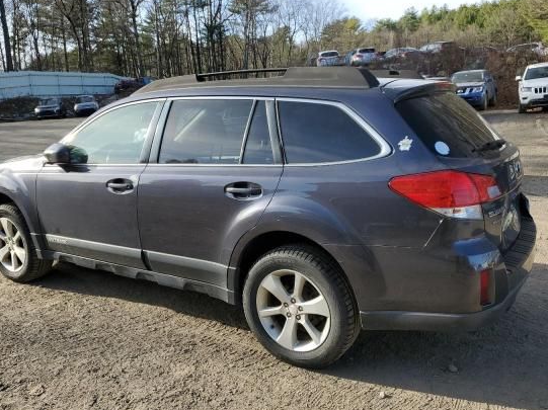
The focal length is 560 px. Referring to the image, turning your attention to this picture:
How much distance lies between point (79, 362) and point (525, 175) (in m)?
8.42

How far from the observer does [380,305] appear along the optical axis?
3.10m

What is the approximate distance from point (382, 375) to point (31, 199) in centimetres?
313

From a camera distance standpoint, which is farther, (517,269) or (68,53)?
(68,53)

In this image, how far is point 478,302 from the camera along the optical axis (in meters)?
2.96

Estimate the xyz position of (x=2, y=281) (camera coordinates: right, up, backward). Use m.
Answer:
(-2.46, -0.70, -5.00)

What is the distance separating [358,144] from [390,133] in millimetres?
191

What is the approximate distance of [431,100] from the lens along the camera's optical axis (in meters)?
3.43

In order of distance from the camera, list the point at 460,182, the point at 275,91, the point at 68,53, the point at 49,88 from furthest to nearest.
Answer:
1. the point at 68,53
2. the point at 49,88
3. the point at 275,91
4. the point at 460,182

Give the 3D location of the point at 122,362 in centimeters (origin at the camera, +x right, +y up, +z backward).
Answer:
(-96, -100, -350)

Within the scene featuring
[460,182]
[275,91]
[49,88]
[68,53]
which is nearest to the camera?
[460,182]

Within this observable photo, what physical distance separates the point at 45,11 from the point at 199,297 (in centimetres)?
6353

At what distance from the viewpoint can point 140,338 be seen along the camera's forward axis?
12.6 ft

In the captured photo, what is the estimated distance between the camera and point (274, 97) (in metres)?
3.55

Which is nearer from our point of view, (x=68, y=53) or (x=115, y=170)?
(x=115, y=170)

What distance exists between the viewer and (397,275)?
3019 mm

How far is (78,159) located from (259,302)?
1.94 m

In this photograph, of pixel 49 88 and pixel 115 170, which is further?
pixel 49 88

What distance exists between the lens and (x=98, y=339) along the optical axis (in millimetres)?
3832

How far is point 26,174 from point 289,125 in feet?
8.26

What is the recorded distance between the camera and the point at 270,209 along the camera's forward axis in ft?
10.8

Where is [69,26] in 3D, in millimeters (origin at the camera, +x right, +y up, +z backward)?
(-22290, 19416, -60817)

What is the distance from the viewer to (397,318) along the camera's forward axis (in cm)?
309
